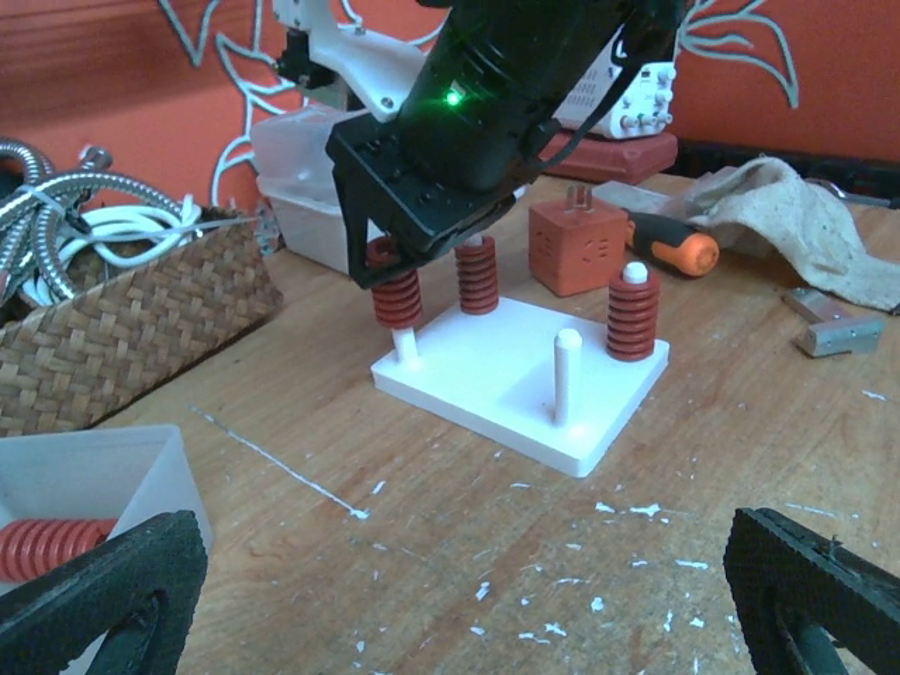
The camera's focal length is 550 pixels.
What about the large spring located at (476, 256), within 40 cm of the jaw tips? True or false?
True
How long is a straight line from the fingertips to the white box located at (130, 474)?
Close to 23.4 cm.
The gripper needs to line up with the wicker basket located at (86, 355); what side-to-side move does that take?
24.2 cm left, approximately.
To grab the orange block located at (577, 232), do I steer left or right?
Confirmed: right.
